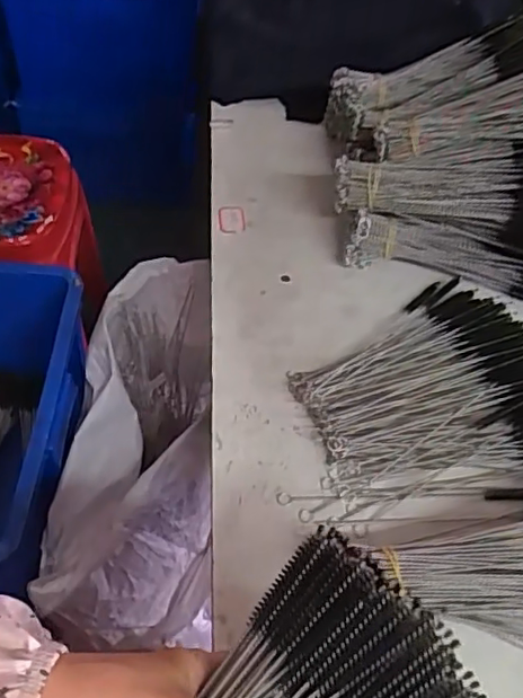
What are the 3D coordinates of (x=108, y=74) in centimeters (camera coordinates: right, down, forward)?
(-34.3, -59.1, 155.2)

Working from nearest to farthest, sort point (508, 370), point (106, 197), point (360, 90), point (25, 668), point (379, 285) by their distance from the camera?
point (25, 668)
point (508, 370)
point (379, 285)
point (360, 90)
point (106, 197)

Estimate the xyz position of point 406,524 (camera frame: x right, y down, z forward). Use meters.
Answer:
(0.098, 0.121, 0.452)

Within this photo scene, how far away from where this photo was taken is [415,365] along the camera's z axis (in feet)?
1.76

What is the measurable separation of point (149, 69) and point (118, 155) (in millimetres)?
235

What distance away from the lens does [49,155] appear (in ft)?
3.58

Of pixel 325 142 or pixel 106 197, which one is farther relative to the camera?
pixel 106 197

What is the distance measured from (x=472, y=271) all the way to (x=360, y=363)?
149mm

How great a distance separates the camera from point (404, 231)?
1.989 feet

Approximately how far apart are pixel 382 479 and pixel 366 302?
185mm

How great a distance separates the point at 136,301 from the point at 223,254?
261 mm

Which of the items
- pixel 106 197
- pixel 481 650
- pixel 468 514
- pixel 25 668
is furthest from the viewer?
pixel 106 197

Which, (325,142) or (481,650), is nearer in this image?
(481,650)

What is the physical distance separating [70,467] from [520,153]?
52.8 centimetres

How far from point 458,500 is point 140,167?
1.44 meters

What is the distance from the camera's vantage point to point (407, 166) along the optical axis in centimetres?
61.6

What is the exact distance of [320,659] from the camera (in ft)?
0.85

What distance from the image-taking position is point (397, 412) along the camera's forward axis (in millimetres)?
505

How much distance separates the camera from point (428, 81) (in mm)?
692

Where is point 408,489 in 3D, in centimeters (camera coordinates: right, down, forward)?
(10.2, 10.0, 46.7)

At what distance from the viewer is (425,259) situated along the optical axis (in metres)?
0.61

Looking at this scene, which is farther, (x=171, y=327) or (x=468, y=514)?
(x=171, y=327)

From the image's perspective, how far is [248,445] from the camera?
486 millimetres
